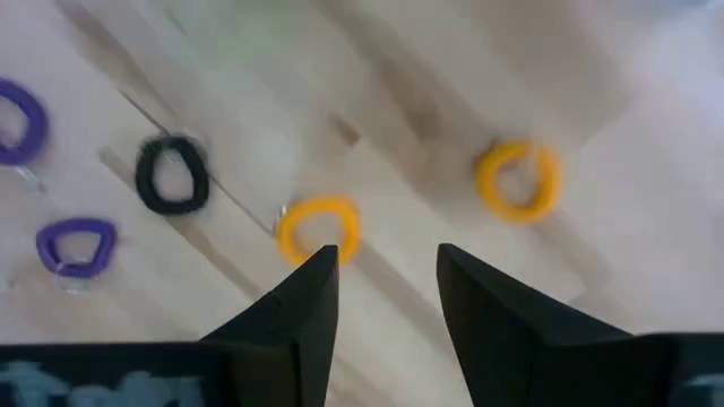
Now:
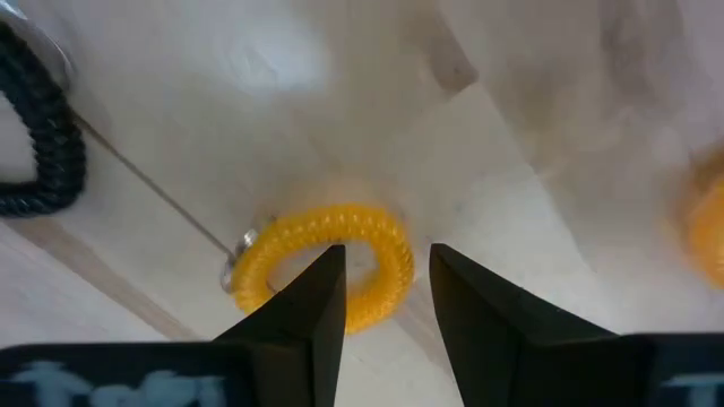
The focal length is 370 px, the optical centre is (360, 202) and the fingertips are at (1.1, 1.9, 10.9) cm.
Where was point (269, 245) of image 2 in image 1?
[292, 215]
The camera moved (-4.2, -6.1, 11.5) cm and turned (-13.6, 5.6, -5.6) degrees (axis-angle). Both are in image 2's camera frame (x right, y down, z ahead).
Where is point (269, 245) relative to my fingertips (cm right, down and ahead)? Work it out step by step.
Same point in image 1: (292, 215)
Lens distortion: small
Corrected for the turn = (292, 215) rotated by (13.6, -5.6, 5.6) degrees = (255, 117)
Parallax in y = 117 − 245 = -128 px
Pixels from centre = 117 − 202 = -85 px
Depth = (focal length × move down − pixels from centre × move ahead) / parallax = (370 × (-6.1) − (-85) × 11.5) / (-128) = (-2257 − (-977.5)) / (-128) = -1279.5 / (-128) = 10.0 cm
Right of the camera = (x − centre x) × depth / focal length = (269 − 360) × 10.0 / 370 = -2.5 cm
Down from the camera = (y − centre y) × depth / focal length = (245 − 202) × 10.0 / 370 = 1.2 cm
Offset = (right, down, depth) − fingertips = (-2.5, 1.2, 10.0) − (1.1, 1.9, 10.9) = (-3.6, -0.7, -0.9) cm
Is that point where the fingertips would close? maybe
